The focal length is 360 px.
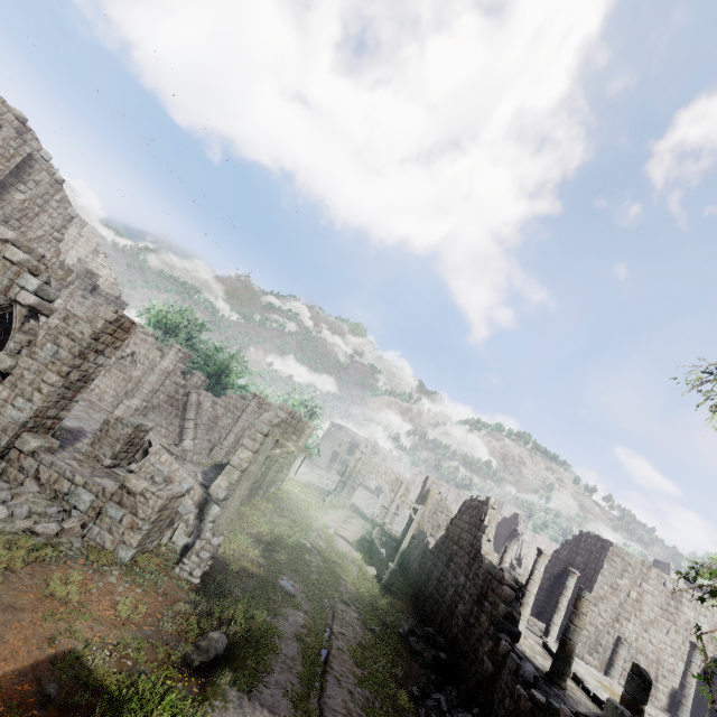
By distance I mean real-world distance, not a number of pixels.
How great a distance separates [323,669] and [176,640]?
13.5 feet

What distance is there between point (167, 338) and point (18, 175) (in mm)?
19370

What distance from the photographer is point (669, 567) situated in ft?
135

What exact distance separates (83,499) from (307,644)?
741 cm

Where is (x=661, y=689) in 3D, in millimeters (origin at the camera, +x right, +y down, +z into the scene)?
(17553, 19176, 20766)

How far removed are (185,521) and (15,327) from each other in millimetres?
8268

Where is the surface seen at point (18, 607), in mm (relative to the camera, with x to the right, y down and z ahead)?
(-6161, 4517, 6496)

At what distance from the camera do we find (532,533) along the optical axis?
6662 centimetres

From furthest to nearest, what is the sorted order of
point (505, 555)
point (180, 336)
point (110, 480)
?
point (180, 336)
point (505, 555)
point (110, 480)

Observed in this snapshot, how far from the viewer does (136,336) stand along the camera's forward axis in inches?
1021

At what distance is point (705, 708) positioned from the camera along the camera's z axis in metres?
21.1

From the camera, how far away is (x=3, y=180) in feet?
65.4

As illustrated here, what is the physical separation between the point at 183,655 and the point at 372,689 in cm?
541

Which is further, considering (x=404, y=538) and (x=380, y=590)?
(x=404, y=538)

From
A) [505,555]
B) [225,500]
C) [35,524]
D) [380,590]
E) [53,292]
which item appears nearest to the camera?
[35,524]

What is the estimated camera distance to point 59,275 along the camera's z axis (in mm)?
25484

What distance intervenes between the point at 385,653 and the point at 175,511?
8.85 m

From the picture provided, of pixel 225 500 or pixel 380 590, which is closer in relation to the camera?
pixel 225 500

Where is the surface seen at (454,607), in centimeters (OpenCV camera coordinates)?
(425, 1107, 1592)

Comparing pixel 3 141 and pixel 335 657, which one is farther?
pixel 3 141

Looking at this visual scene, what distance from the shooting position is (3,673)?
534 centimetres

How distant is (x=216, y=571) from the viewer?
37.5 ft

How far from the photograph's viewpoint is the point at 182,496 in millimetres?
10656
